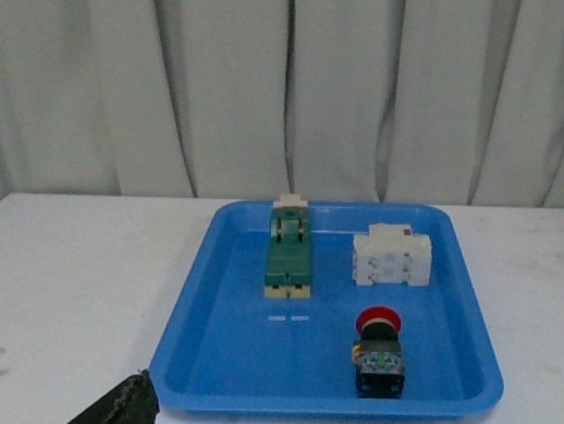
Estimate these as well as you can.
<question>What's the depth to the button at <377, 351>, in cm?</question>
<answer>45.4 cm</answer>
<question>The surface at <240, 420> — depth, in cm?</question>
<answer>44.2 cm</answer>
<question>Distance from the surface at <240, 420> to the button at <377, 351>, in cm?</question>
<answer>11.7 cm</answer>
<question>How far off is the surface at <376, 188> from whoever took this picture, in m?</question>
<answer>0.739 m</answer>
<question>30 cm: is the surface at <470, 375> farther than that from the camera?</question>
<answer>Yes</answer>
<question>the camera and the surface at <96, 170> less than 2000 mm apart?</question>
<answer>Yes</answer>
